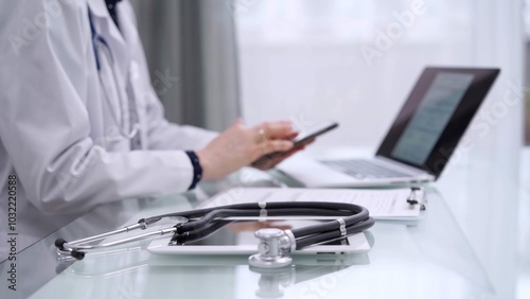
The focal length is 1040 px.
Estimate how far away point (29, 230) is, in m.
1.442
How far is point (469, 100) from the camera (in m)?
1.545
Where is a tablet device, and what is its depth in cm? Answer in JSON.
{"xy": [249, 243], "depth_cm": 106.3}
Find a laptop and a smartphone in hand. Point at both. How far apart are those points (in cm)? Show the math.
Laptop: pixel (409, 135), depth: about 165.9 cm
Smartphone in hand: pixel (300, 140), depth: about 151.9 cm
Difference in the image plane: about 17.8 cm
Depth difference = 165.9 - 151.9 = 14.0 cm
Total distance = sqrt(difference in the image plane^2 + depth difference^2) = sqrt(17.8^2 + 14.0^2) = 22.6 cm
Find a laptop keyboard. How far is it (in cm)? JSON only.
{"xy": [364, 169], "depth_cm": 158.2}
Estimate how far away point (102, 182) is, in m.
1.354
